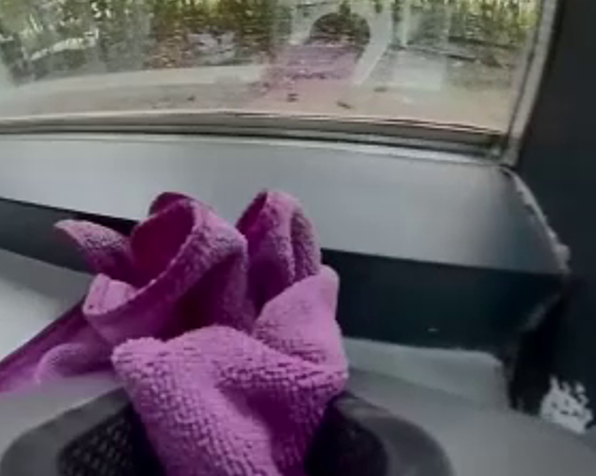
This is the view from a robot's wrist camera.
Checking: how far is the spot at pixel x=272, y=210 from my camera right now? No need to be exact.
From the lens, the spot at pixel x=272, y=210 is about 10 cm away.
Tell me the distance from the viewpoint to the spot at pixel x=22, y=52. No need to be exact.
Judging by eye, the spot at pixel x=22, y=52 is 16 cm from the camera.
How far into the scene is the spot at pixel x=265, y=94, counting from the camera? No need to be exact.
The spot at pixel x=265, y=94 sits 16 cm from the camera.
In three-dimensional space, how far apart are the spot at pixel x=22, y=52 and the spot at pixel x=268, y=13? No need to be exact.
From the spot at pixel x=22, y=52 to the spot at pixel x=268, y=13 it is 19 cm.
